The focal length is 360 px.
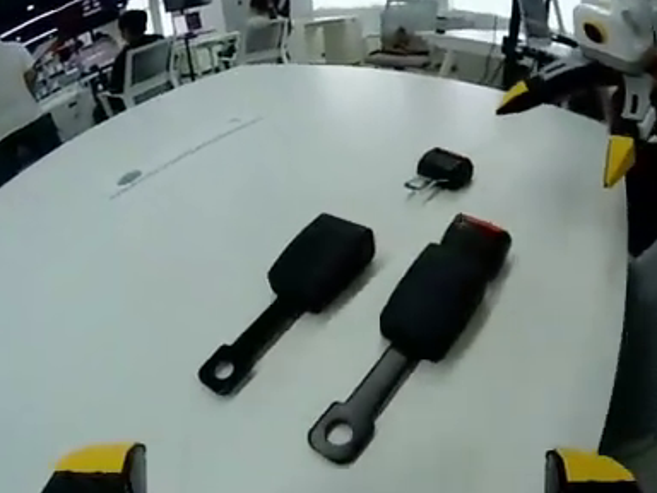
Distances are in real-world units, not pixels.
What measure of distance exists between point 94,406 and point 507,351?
0.905 feet

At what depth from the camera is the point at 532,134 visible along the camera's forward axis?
48.6 cm

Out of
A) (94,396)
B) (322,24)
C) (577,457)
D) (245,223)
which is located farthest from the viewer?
(322,24)

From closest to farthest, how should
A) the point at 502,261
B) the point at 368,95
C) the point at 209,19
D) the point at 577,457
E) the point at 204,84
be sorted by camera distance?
the point at 577,457 < the point at 502,261 < the point at 368,95 < the point at 204,84 < the point at 209,19

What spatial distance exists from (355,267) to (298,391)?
0.101 m

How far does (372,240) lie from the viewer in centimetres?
27.2

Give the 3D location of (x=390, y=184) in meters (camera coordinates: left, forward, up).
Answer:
(-0.065, 0.371, 0.066)

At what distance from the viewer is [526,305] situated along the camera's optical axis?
0.763ft

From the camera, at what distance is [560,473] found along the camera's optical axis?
0.230ft

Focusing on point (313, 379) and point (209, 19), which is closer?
point (313, 379)

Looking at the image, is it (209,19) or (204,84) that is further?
(209,19)

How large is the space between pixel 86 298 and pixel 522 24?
1086 millimetres

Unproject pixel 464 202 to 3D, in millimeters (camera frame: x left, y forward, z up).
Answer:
(-133, 338, 44)

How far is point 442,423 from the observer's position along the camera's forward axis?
174mm

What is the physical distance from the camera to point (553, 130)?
1.652ft

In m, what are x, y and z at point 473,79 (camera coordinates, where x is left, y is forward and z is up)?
(-1.041, 2.317, 1.248)

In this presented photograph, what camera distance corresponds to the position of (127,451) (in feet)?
0.270

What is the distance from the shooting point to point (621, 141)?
0.768 feet

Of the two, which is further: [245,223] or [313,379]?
[245,223]

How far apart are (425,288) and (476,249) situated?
6.1 centimetres

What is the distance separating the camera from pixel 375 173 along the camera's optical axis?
39.0cm

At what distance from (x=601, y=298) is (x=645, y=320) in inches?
2.12
